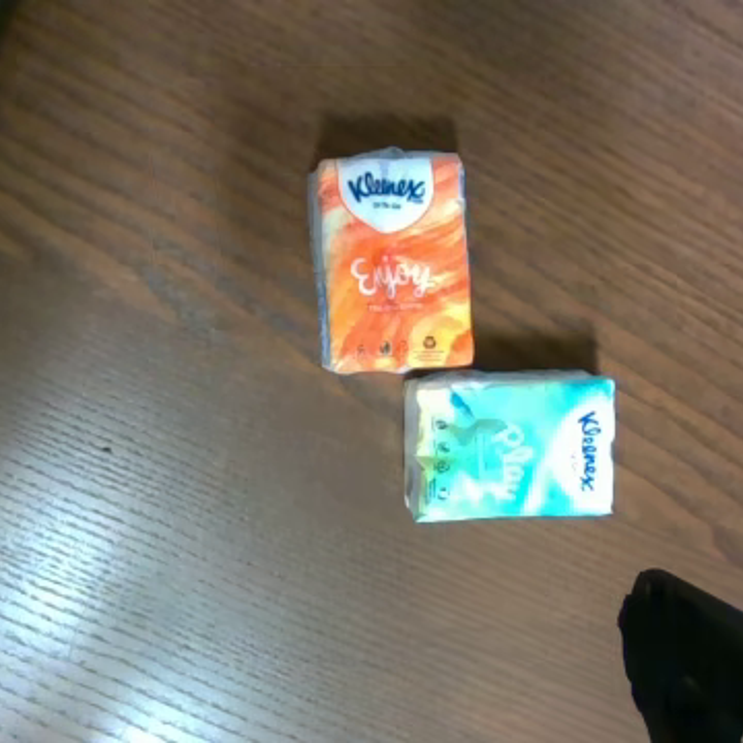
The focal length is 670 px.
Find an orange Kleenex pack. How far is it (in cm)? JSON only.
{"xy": [389, 192], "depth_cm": 22.9}
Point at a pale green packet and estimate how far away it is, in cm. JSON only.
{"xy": [508, 432], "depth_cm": 23.7}
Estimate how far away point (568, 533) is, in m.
0.277
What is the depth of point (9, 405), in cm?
25.3
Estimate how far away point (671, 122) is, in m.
0.264
